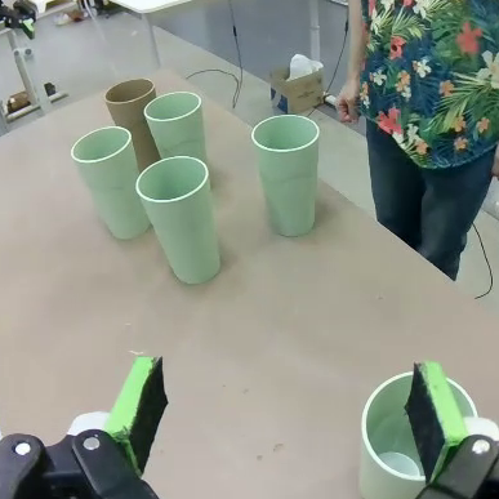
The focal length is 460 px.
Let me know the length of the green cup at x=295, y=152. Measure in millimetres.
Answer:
Probably 172 mm.
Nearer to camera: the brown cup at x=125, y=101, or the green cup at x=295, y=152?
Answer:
The green cup sits closer.
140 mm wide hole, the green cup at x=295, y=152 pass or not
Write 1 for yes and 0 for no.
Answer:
1
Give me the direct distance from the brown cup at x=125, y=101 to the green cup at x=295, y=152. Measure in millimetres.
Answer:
I get 384 mm.
